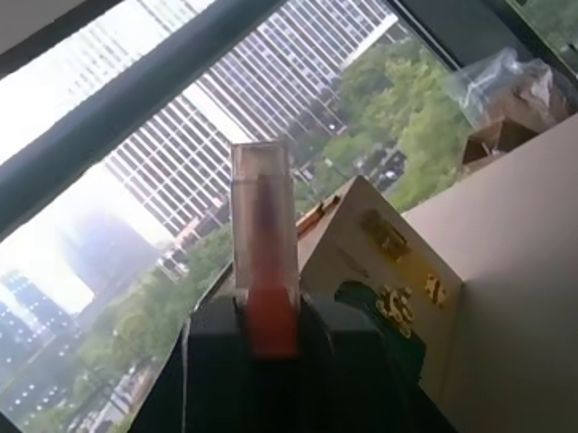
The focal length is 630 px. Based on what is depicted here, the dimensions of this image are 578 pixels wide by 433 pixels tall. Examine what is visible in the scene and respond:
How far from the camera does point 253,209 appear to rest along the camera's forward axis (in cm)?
9.7

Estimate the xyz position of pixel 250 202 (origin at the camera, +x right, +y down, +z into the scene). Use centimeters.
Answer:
(-0.6, -0.2, 9.8)

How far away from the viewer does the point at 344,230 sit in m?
0.487

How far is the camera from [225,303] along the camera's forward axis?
0.093 meters

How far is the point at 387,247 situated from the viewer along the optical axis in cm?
51.2

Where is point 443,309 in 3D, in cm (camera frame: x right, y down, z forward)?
(12.0, 7.4, 51.5)

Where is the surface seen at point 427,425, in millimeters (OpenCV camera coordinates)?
(15, 23, 69)

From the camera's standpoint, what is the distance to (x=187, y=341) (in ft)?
0.256

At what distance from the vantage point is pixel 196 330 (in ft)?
0.263

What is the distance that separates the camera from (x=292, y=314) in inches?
3.56

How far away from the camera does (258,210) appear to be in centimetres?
9.7

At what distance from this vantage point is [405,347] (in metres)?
0.456
